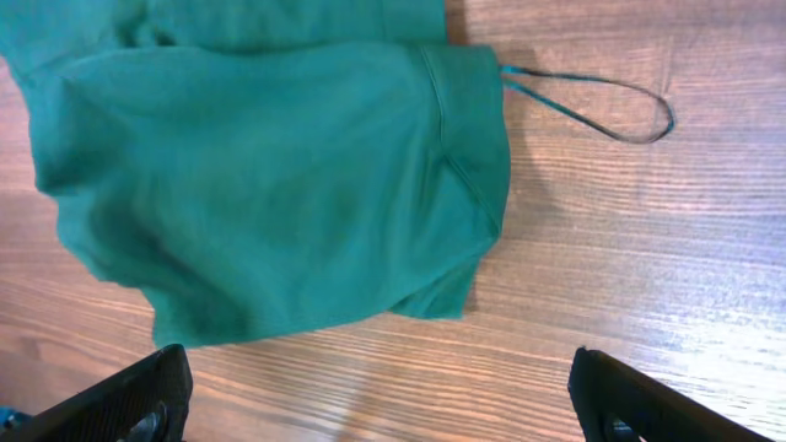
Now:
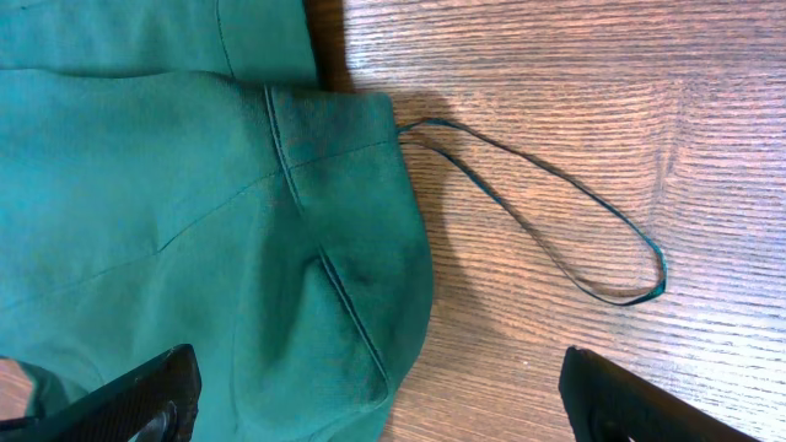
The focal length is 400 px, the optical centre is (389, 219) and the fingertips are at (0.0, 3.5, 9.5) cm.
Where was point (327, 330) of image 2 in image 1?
[459, 199]
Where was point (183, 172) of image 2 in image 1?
[359, 106]
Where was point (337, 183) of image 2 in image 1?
[466, 106]
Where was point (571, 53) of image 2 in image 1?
[608, 23]
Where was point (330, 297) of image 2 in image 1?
[460, 180]
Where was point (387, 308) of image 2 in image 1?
[491, 184]
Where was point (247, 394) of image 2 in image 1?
[403, 250]
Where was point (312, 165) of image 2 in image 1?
[453, 94]
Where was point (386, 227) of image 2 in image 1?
[489, 136]
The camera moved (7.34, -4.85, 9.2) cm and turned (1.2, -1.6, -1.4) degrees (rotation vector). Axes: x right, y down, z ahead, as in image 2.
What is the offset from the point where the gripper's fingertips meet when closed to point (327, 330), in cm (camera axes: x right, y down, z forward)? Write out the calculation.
Same point in image 1: (459, 199)
Lens distortion: small
With the camera's turn undone = (459, 199) rotated by (-1.2, 1.6, 1.4) degrees = (471, 209)
Disparity in x = 471 - 327 = 144 px
Pixels from centre = 471 - 389 = 82 px
Depth = (focal length · move right - pixels from centre · move ahead) / disparity = (400 · 7.34 - 82 · 9.2) / 144 = (2936 - 754.4) / 144 = 2181.6 / 144 = 15.1 cm
Right of the camera = (x - centre x) · depth / focal length = (327 - 389) · 15.1 / 400 = -2.3 cm
Down from the camera = (y - centre y) · depth / focal length = (330 - 219) · 15.1 / 400 = 4.2 cm
From the fingertips = (right, down, depth) - fingertips = (-2.3, 4.2, 15.1) - (0.0, 3.5, 9.5) = (-2.3, 0.7, 5.6) cm
Would closing now pinch that exact spot? no
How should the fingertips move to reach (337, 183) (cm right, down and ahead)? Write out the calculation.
Same point in image 1: (466, 106)
Lens distortion: small
With the camera's turn undone = (466, 106) rotated by (-1.2, 1.6, 1.4) degrees = (480, 116)
Disparity in x = 480 - 337 = 143 px
Pixels from centre = 480 - 389 = 91 px
Depth = (focal length · move right - pixels from centre · move ahead) / disparity = (400 · 7.34 - 91 · 9.2) / 143 = (2936 - 837.2) / 143 = 2098.8 / 143 = 14.7 cm
Right of the camera = (x - centre x) · depth / focal length = (337 - 389) · 14.7 / 400 = -1.9 cm
Down from the camera = (y - centre y) · depth / focal length = (183 - 219) · 14.7 / 400 = -1.3 cm
From the fingertips = (right, down, depth) - fingertips = (-1.9, -1.3, 14.7) - (0.0, 3.5, 9.5) = (-1.9, -4.8, 5.2) cm
Would closing now pinch that exact spot? no
